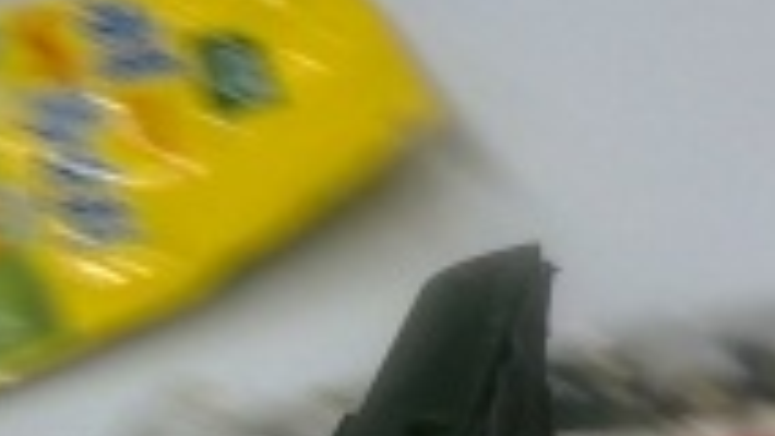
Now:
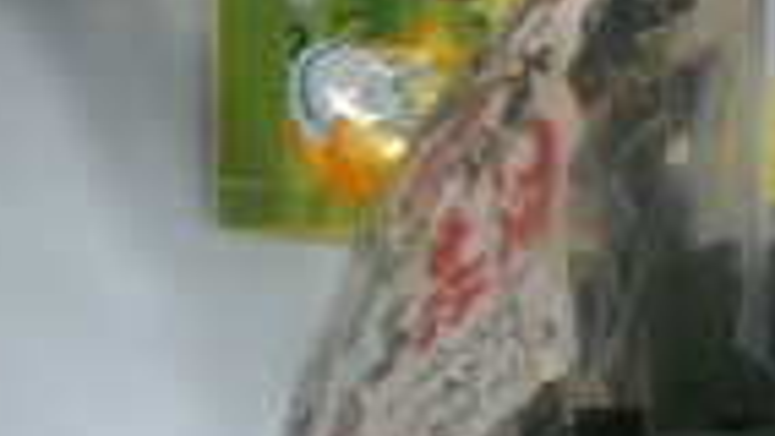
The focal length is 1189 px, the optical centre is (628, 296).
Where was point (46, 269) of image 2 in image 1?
out of view
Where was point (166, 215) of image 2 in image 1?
out of view
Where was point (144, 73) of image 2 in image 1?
out of view
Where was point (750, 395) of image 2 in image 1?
on the gripper
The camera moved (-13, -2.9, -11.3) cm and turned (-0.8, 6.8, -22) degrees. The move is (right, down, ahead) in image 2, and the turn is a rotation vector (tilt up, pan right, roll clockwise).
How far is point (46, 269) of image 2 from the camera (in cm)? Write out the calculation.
Match in image 1: out of view, so can't triangulate
Depth by eye ≈ 32.9 cm
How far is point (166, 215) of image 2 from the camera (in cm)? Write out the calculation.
Match in image 1: out of view, so can't triangulate
Depth by eye ≈ 35.0 cm
